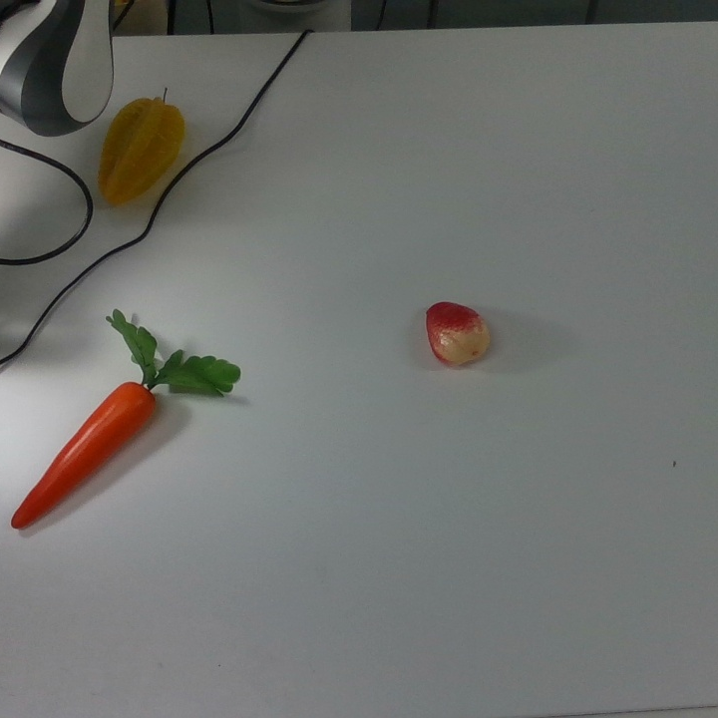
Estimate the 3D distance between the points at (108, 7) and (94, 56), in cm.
4.7
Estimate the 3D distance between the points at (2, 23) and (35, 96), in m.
0.061
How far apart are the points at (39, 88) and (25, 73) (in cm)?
1.5
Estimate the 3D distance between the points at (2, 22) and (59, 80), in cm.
6.3
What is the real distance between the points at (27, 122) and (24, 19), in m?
0.079
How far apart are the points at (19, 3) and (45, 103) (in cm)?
8.3
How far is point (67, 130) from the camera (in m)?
0.743
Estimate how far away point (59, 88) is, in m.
0.700
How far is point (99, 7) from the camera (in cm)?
71.2
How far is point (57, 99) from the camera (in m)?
0.704
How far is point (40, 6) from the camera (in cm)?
69.4
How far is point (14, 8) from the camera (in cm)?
70.2
